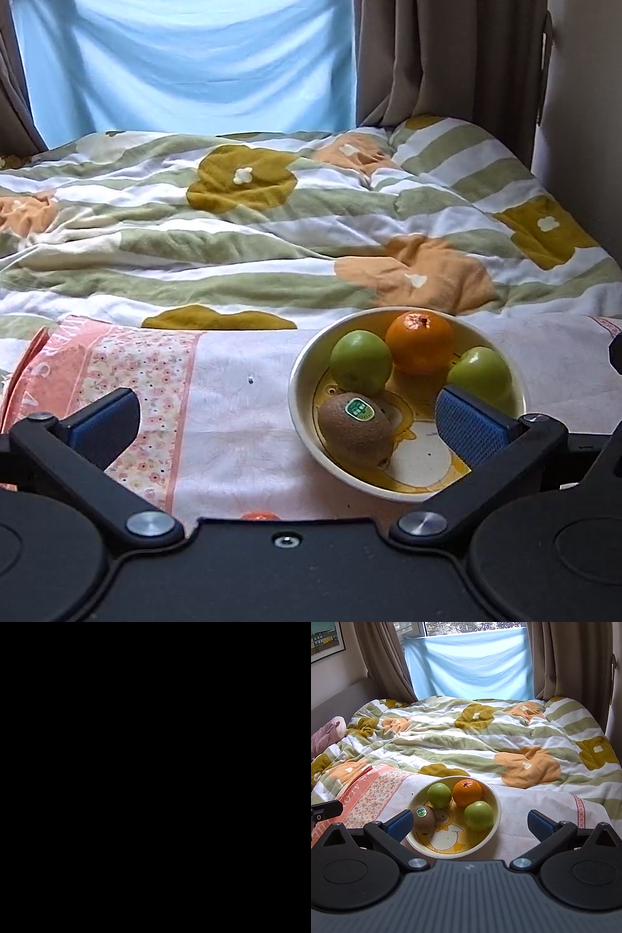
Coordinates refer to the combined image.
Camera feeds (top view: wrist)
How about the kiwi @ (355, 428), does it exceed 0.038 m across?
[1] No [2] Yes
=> 2
